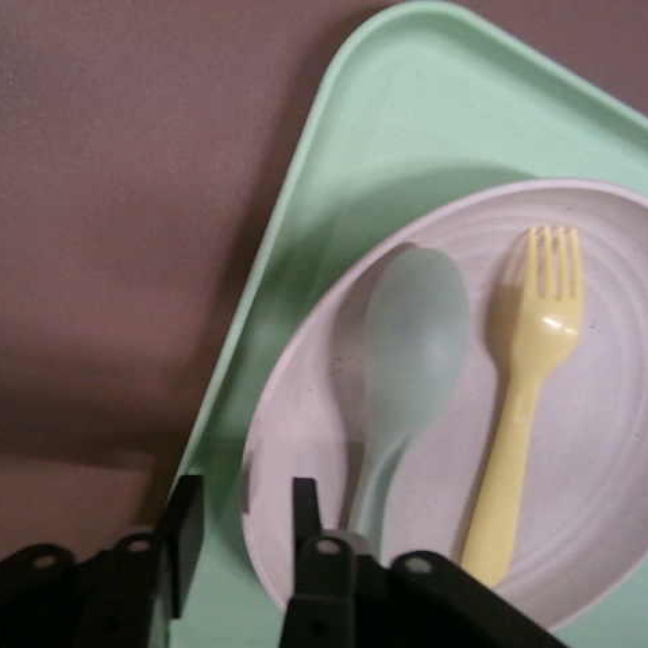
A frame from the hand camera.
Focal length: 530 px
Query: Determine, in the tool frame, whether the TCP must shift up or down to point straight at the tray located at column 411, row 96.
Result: Up.
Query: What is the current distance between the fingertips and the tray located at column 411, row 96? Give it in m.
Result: Approximately 0.145 meters.
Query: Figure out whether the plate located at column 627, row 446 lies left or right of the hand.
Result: Right.
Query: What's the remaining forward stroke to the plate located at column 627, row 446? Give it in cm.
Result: Approximately 6.4 centimeters.
